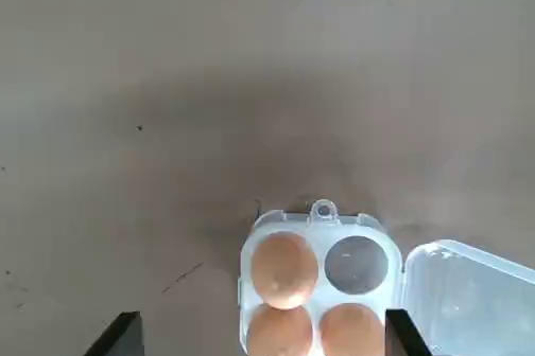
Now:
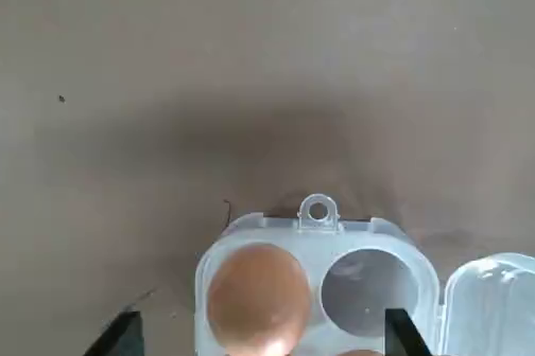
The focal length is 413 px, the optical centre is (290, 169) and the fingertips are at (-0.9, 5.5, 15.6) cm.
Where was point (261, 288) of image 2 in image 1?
[286, 262]
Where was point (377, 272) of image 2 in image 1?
[361, 251]
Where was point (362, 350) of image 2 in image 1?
[351, 303]
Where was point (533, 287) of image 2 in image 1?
[462, 263]
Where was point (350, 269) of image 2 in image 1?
[344, 249]
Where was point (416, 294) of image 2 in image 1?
[387, 265]
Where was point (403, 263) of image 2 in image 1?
[379, 245]
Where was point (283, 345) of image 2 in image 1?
[299, 299]
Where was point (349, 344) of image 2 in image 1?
[343, 299]
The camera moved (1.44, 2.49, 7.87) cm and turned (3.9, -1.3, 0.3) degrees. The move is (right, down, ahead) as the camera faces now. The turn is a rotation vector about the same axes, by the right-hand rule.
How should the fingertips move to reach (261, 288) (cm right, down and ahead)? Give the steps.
Match in image 1: (286, 262)
Lens distortion: small
With the camera's turn undone = (286, 262) rotated by (-3.9, 1.3, -0.3) degrees = (296, 292)
Disparity in x = 296 − 261 = 35 px
Pixels from centre = 296 − 290 = 6 px
Depth = (focal length × move right − pixels from centre × move ahead) / disparity = (413 × 1.44 − 6 × 7.87) / 35 = (594.72 − 47.22) / 35 = 547.5 / 35 = 15.6 cm
Right of the camera = (x − centre x) × depth / focal length = (261 − 290) × 15.6 / 413 = -1.1 cm
Down from the camera = (y − centre y) × depth / focal length = (288 − 169) × 15.6 / 413 = 4.5 cm
Offset = (right, down, depth) − fingertips = (-1.1, 4.5, 15.6) − (-0.9, 5.5, 15.6) = (-0.2, -1.0, 0.0) cm
Between the fingers? yes
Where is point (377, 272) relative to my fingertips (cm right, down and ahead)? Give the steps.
Match in image 1: (361, 251)
Lens distortion: small
With the camera's turn undone = (361, 251) rotated by (-3.9, 1.3, -0.3) degrees = (372, 281)
Disparity in y = 281 − 272 = 9 px, too small to triangulate
Estimated depth ≈ 17.8 cm
Right of the camera = (x − centre x) × depth / focal length = (377 − 290) × 17.8 / 413 = 3.7 cm
Down from the camera = (y − centre y) × depth / focal length = (272 − 169) × 17.8 / 413 = 4.4 cm
Offset = (right, down, depth) − fingertips = (3.7, 4.4, 17.8) − (-0.9, 5.5, 15.6) = (4.6, -1.1, 2.2) cm
Between the fingers? no
